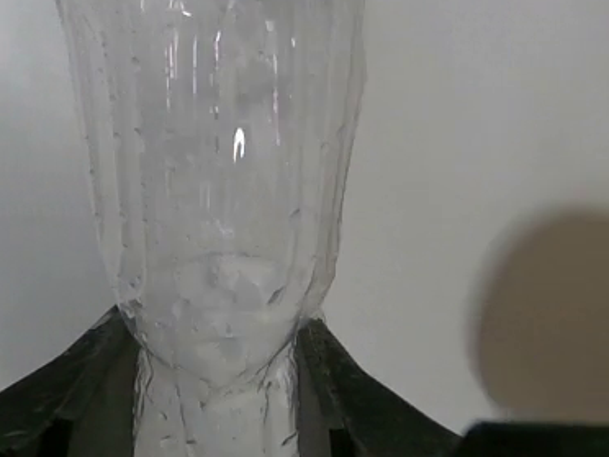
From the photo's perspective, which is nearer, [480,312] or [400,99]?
[400,99]

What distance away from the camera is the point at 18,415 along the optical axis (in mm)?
80

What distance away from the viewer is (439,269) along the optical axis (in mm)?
438

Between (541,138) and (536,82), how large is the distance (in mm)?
38

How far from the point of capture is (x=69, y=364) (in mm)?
103

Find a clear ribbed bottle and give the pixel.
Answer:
(215,153)

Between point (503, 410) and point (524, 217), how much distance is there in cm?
14.5

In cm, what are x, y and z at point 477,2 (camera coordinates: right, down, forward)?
(10.6, -14.0, 41.5)

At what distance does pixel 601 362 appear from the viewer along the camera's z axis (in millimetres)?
530

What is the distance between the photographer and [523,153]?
0.456 meters

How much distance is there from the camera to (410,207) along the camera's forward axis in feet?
1.367

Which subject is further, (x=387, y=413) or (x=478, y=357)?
(x=478, y=357)

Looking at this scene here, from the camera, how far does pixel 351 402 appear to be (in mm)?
92

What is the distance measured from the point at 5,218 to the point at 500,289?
1.053ft

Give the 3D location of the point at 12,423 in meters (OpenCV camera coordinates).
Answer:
(-0.037, 0.025, 0.077)

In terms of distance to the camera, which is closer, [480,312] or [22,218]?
[22,218]

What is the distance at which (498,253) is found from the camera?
45.5 cm

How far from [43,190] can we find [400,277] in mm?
228
